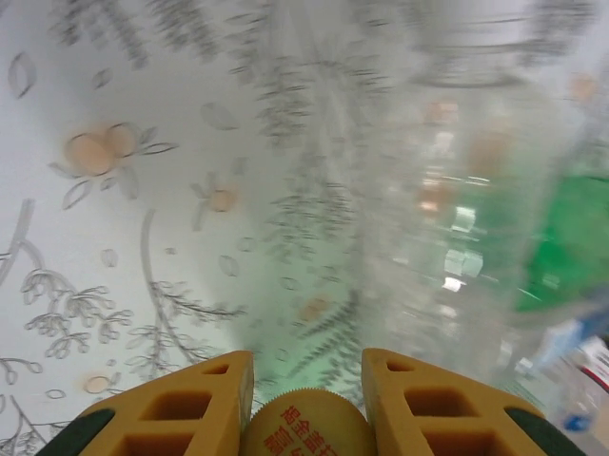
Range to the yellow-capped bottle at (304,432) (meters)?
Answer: 0.071 m
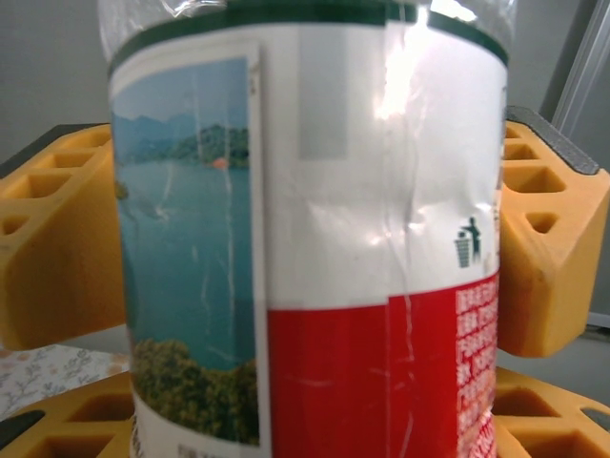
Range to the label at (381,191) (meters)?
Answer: 0.049 m
